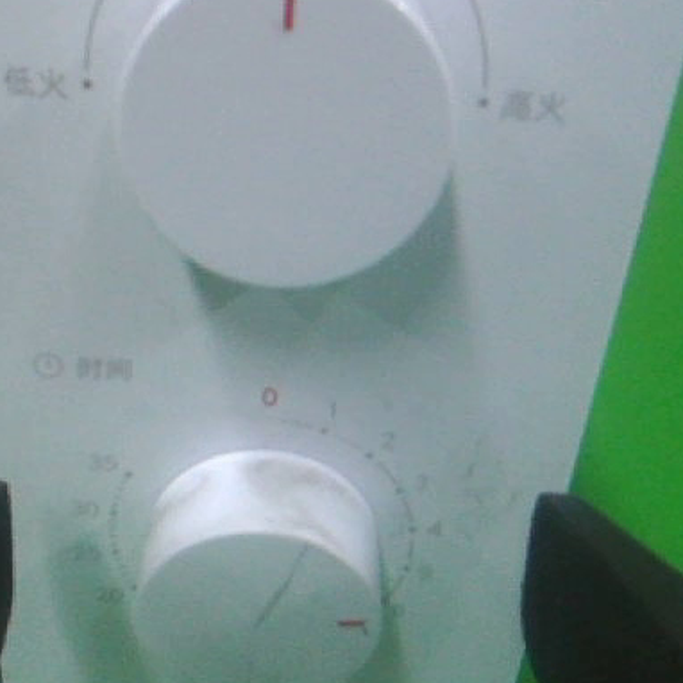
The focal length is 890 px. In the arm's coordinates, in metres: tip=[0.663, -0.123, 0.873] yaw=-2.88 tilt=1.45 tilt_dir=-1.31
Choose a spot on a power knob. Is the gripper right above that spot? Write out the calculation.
Power knob: at (283, 108)
Where the gripper would land: (281, 547)
Offset right in the image ~ -0.004 m
Offset up in the image ~ 0.000 m
Image right, in the arm's axes = (cos(yaw), sin(yaw)) = (cos(-2.88), sin(-2.88)) = (-0.966, -0.259)
Image up, in the arm's axes = (-sin(yaw), cos(yaw)) = (0.259, -0.966)
Move = offset right * image right + offset up * image up = -0.004 * (-0.966, -0.259) + 0.000 * (0.259, -0.966) = (0.004, 0.001) m
Target = tip + move = (0.663, -0.123) + (0.004, 0.001) = (0.667, -0.122) m
Distance to move = sqrt(0.004**2 + 0.001**2) = 0.004 m
Lined up (within 0.02 m)? 0.004 < 0.02, so yes
